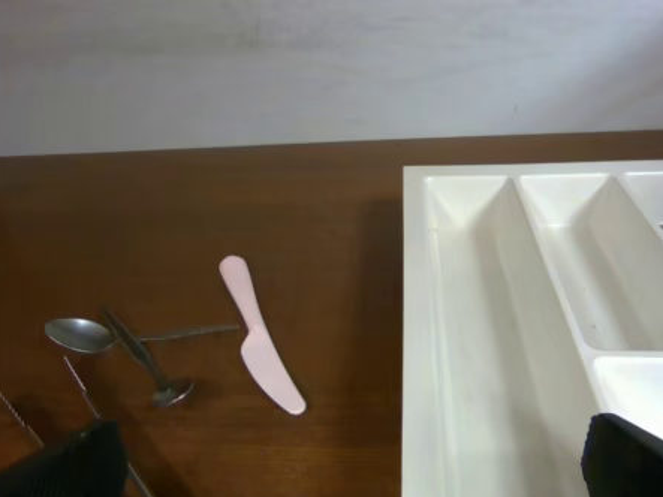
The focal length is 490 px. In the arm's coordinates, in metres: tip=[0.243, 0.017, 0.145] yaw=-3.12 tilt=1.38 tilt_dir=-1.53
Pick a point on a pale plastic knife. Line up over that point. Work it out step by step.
Pale plastic knife: at (258, 351)
Spot straight below the gripper: below the image
Gap right in the image ≈ -0.076 m
Gap up in the image ≈ 0.173 m
Image right, in the arm's axes = (cos(yaw), sin(yaw)) = (cos(-3.12), sin(-3.12)) = (-1.000, -0.022)
Image up, in the arm's axes = (-sin(yaw), cos(yaw)) = (0.022, -1.000)
Move = gap right × image right + gap up × image up = -0.076 × (-1.000, -0.022) + 0.173 × (0.022, -1.000) = (0.080, -0.171) m
Target = tip + move = (0.243, 0.017) + (0.080, -0.171) = (0.323, -0.154) m
Distance to move = √(0.080² + (-0.171)²) = 0.189 m
Lined up before the move (within 0.02 m)? 0.189 ≥ 0.02, so no
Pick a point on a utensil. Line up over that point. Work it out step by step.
Utensil: at (171, 391)
Spot straight below the gripper: below the image
Gap right in the image ≈ -0.126 m
Gap up in the image ≈ 0.140 m
Image right, in the arm's axes = (cos(yaw), sin(yaw)) = (cos(-3.12), sin(-3.12)) = (-1.000, -0.022)
Image up, in the arm's axes = (-sin(yaw), cos(yaw)) = (0.022, -1.000)
Move = gap right × image right + gap up × image up = -0.126 × (-1.000, -0.022) + 0.140 × (0.022, -1.000) = (0.129, -0.137) m
Target = tip + move = (0.243, 0.017) + (0.129, -0.137) = (0.372, -0.120) m
Distance to move = √(0.129² + (-0.137)²) = 0.188 m
Lined up before the move (within 0.02 m)? 0.188 ≥ 0.02, so no
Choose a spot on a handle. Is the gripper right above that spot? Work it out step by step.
Handle: at (234, 270)
Spot straight below the gripper: below the image
Gap right in the image ≈ -0.113 m
Gap up in the image ≈ 0.266 m
Image right, in the arm's axes = (cos(yaw), sin(yaw)) = (cos(-3.12), sin(-3.12)) = (-1.000, -0.022)
Image up, in the arm's axes = (-sin(yaw), cos(yaw)) = (0.022, -1.000)
Move = gap right × image right + gap up × image up = -0.113 × (-1.000, -0.022) + 0.266 × (0.022, -1.000) = (0.119, -0.264) m
Target = tip + move = (0.243, 0.017) + (0.119, -0.264) = (0.362, -0.247) m
Distance to move = √(0.119² + (-0.264)²) = 0.290 m
Lined up (within 0.02 m)? 0.290 ≥ 0.02, so no
